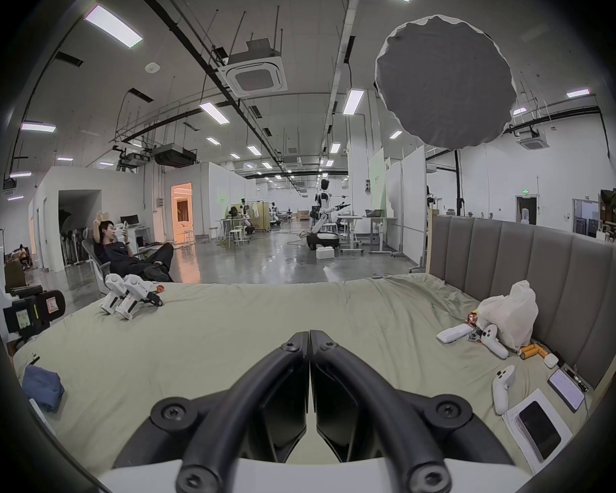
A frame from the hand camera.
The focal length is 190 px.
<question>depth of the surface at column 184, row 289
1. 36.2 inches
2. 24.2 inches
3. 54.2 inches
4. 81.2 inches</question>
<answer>1.</answer>
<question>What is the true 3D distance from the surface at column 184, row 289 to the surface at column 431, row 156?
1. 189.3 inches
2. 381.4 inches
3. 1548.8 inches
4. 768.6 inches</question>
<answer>2.</answer>
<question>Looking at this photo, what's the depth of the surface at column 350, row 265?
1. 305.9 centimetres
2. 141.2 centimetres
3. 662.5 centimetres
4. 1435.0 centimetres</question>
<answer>1.</answer>
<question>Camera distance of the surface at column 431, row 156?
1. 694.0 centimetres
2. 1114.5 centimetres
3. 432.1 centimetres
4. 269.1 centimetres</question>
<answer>1.</answer>
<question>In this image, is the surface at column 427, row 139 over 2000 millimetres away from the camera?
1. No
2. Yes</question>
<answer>1.</answer>
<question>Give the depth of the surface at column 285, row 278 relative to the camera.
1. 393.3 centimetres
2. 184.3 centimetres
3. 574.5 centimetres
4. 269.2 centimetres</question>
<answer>4.</answer>
